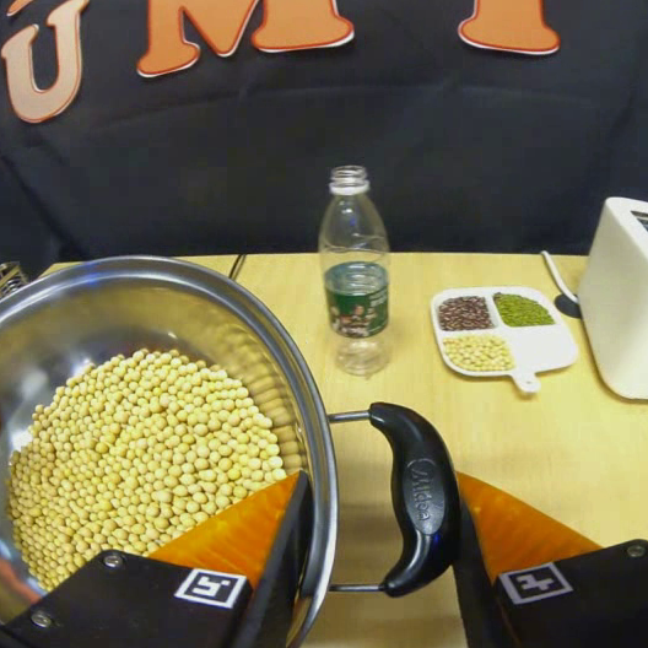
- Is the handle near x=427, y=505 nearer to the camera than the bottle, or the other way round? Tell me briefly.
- The closer one is the handle.
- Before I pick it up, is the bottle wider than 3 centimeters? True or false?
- True
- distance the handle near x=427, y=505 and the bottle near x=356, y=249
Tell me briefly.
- The distance is about 24.3 centimeters.
